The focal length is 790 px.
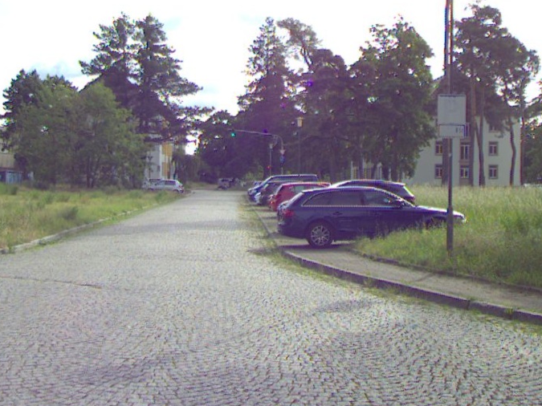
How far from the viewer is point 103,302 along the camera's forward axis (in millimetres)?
9424

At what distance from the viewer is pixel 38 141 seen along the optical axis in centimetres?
7354

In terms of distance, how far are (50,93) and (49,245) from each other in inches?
2302

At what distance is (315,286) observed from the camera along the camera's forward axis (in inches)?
452

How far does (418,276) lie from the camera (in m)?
12.7

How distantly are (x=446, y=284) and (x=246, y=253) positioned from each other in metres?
5.58

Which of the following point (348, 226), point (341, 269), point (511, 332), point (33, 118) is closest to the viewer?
point (511, 332)

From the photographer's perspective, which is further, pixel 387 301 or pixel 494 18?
pixel 494 18

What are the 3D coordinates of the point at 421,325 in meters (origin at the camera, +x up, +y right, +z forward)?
(-1.26, 1.61, 8.67)

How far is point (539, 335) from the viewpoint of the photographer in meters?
8.47

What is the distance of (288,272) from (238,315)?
452 centimetres

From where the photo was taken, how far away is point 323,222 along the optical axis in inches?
757

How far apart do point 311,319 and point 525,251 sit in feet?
16.6

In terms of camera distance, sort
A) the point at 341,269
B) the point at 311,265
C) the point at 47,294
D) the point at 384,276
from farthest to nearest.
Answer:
the point at 311,265
the point at 341,269
the point at 384,276
the point at 47,294

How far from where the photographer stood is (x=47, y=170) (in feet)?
235

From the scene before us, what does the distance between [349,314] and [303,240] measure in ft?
36.6

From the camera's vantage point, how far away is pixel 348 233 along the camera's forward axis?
18.1 meters

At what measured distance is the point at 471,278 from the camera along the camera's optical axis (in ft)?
40.3

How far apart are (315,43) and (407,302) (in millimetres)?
71107

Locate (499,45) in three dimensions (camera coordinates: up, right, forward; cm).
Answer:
(1448, 2168, 7672)

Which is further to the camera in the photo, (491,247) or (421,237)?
(421,237)

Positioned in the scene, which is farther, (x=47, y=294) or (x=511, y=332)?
(x=47, y=294)

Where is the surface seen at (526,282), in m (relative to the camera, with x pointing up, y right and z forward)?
(-1.08, 3.63, 11.63)
